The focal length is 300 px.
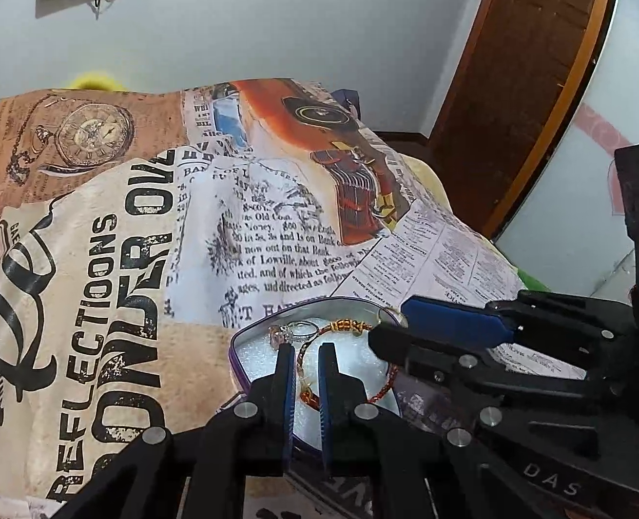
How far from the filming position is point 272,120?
505 millimetres

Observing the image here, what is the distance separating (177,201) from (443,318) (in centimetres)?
21.3

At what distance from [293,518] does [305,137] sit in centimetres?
51.5

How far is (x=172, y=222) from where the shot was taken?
212 millimetres

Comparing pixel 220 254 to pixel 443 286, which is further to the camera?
pixel 443 286

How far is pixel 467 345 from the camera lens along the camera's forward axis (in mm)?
104

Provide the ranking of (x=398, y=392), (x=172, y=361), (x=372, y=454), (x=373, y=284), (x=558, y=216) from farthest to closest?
(x=558, y=216) → (x=373, y=284) → (x=398, y=392) → (x=172, y=361) → (x=372, y=454)

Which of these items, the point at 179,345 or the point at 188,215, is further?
the point at 188,215

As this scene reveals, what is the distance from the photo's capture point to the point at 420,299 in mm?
145

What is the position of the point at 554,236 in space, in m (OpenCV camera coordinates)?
(0.923, -0.106, 0.910)

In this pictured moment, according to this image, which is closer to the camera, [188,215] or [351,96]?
[188,215]

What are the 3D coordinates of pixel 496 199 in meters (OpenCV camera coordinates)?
(1.111, -0.390, 1.626)

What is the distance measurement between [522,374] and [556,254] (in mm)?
1207

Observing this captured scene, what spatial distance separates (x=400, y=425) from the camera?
70 mm

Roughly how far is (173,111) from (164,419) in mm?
565

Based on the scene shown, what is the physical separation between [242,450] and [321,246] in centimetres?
20.3

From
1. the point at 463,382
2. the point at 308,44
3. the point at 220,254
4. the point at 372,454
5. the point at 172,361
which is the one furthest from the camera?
the point at 308,44

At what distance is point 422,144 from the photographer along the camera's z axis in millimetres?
2052

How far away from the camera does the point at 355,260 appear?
250mm

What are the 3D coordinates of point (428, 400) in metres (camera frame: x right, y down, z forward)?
(0.072, 0.091, 0.170)

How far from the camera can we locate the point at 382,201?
347 mm

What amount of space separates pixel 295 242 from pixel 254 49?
1.249 metres

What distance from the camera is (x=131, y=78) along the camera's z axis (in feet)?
2.808
